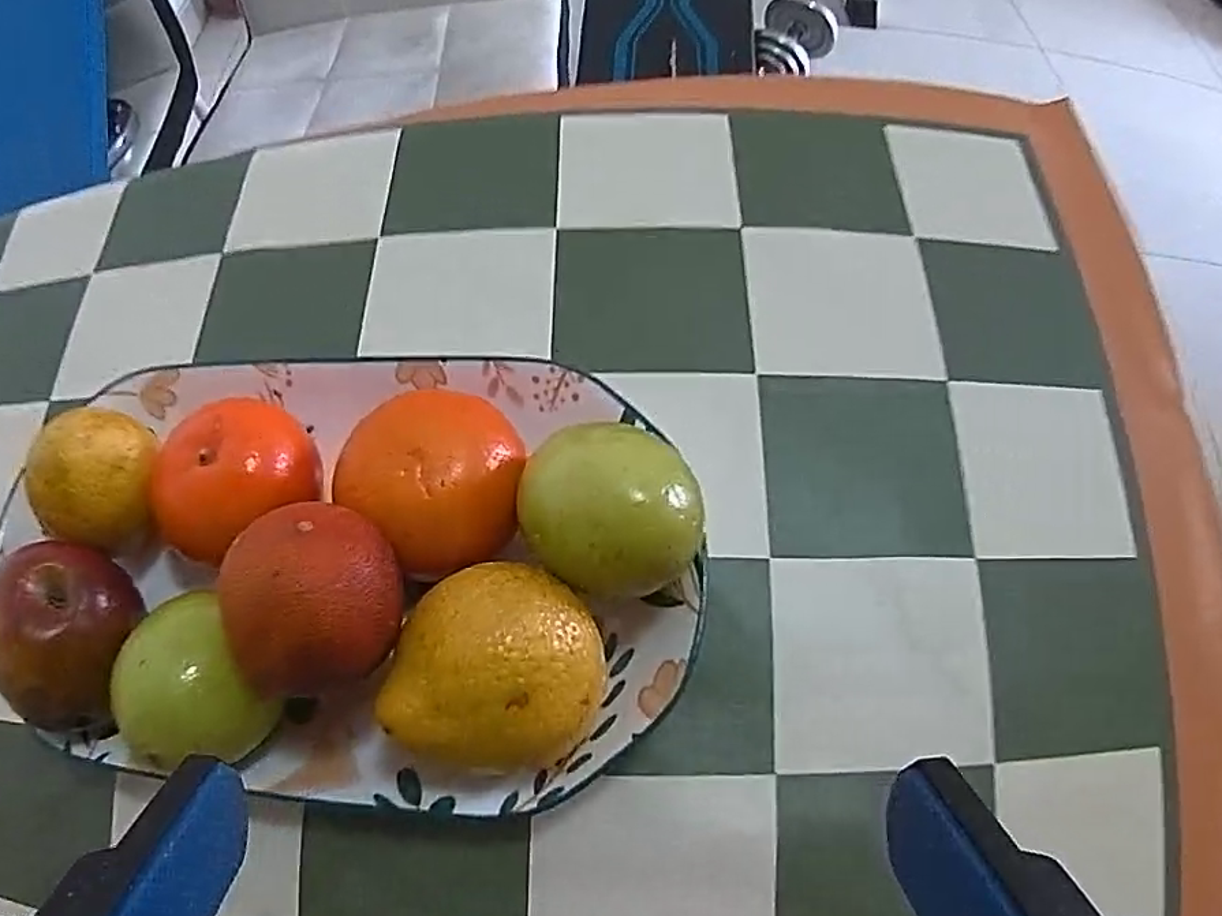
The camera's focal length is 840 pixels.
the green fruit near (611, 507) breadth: 5.4 centimeters
